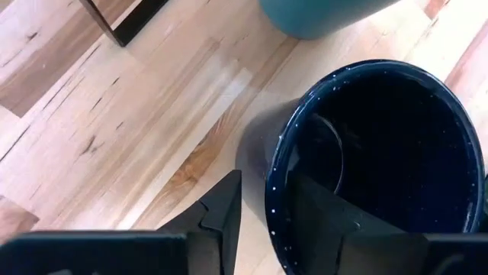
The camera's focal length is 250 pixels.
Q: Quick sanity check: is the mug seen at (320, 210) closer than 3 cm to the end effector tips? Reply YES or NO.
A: NO
